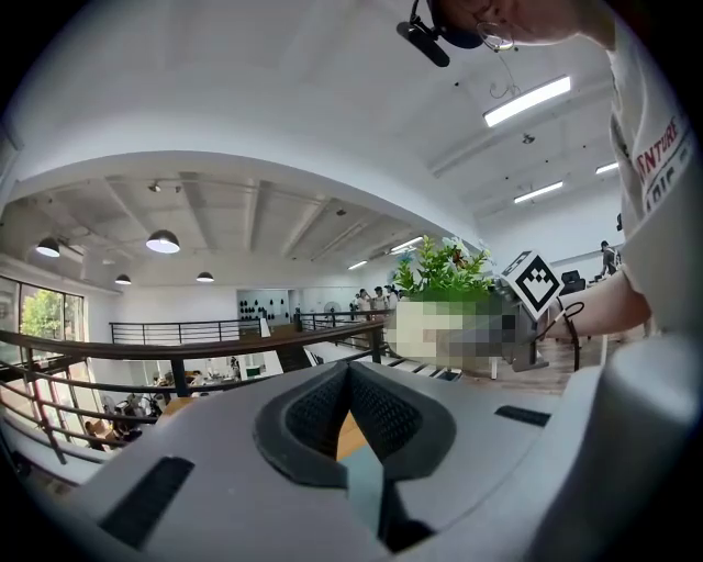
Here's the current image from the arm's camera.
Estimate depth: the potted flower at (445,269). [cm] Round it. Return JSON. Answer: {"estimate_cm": 22}
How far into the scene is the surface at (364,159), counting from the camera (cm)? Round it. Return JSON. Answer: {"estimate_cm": 155}
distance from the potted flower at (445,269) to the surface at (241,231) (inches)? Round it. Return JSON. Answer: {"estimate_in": 215}
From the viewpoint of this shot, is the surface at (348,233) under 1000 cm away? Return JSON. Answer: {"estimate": true}
